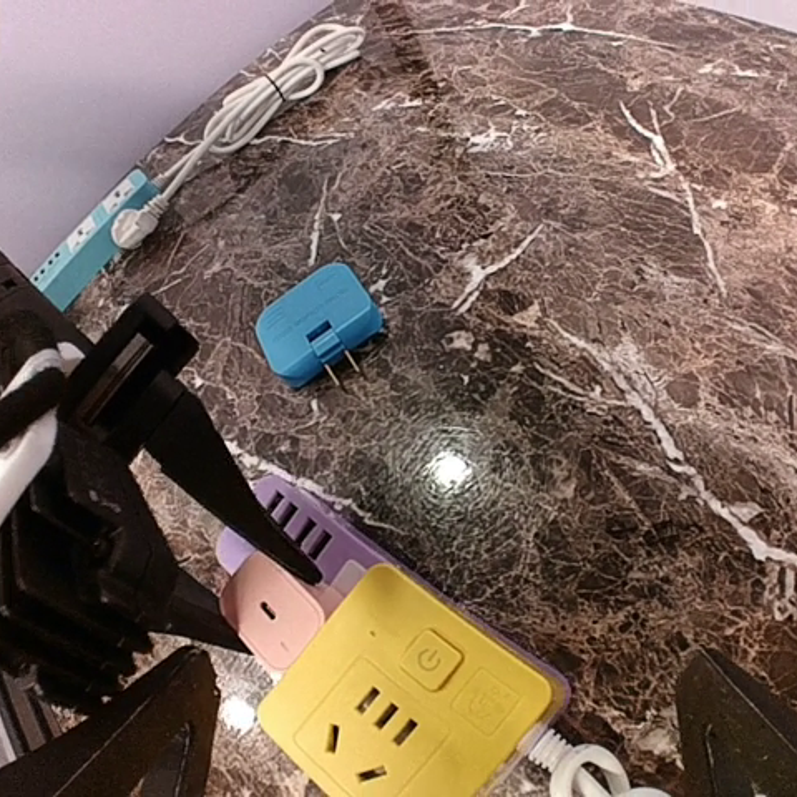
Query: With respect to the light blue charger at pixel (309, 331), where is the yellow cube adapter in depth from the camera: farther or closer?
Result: Closer
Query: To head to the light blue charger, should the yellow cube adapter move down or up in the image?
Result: Up
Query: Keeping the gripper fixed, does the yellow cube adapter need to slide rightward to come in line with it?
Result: Yes
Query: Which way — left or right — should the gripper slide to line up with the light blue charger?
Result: Left
